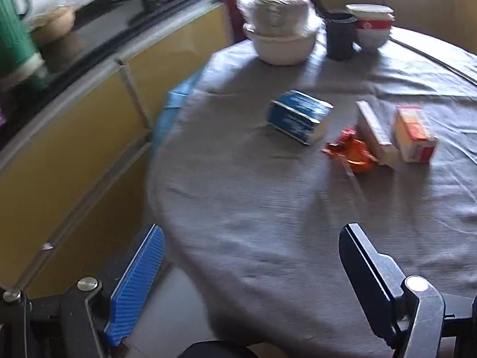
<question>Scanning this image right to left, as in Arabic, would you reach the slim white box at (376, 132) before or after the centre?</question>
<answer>before</answer>
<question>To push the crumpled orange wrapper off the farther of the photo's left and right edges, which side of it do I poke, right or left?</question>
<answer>right</answer>
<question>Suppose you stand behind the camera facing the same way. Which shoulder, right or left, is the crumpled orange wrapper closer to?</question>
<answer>right</answer>
